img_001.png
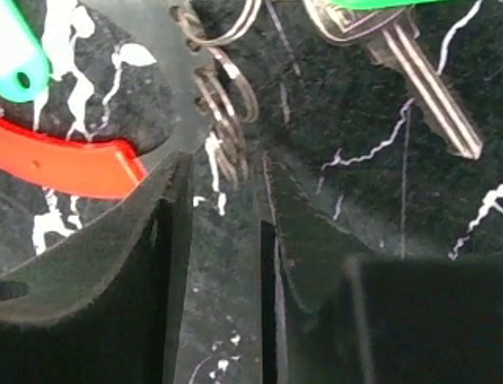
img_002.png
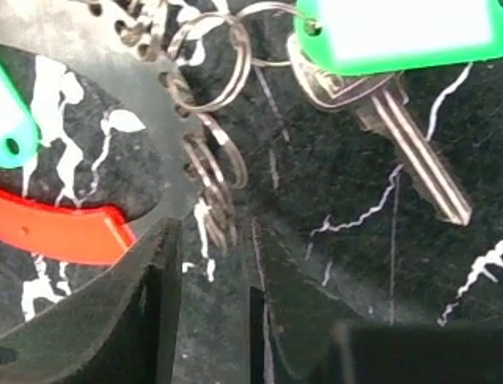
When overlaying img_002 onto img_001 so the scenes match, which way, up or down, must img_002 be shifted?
up
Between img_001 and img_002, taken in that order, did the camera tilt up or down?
up
